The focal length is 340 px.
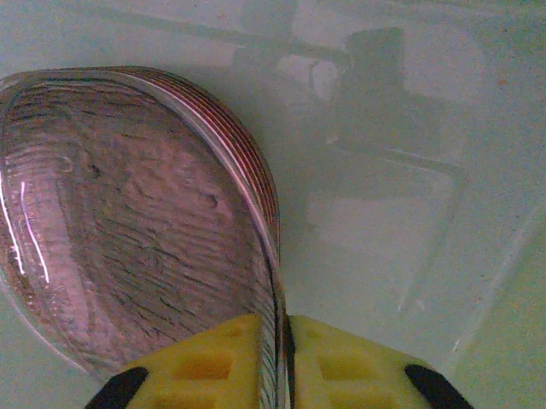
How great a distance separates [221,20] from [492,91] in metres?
0.106

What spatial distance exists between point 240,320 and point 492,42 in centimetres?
12.3

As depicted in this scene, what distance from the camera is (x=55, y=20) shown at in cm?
15.1

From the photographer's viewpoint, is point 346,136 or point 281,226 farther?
point 281,226

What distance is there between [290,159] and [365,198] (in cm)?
3.7

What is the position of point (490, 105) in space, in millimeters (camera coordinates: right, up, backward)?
(81, 37, -121)

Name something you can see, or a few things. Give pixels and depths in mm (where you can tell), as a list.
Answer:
- plates (128, 230)
- plastic bin (409, 170): 137 mm

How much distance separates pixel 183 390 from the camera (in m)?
0.057

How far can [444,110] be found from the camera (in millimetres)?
126

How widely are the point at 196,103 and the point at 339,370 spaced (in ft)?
0.315

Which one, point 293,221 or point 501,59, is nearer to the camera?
point 501,59

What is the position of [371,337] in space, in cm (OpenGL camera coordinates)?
(5.4, -6.9, -17.5)

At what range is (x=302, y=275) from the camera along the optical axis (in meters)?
0.171

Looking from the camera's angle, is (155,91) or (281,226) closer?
(155,91)

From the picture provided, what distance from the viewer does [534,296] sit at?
0.144 m

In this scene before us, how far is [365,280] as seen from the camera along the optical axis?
0.162 meters

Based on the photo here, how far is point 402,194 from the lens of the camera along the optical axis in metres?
0.142

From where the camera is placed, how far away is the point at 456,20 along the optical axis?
0.114 m
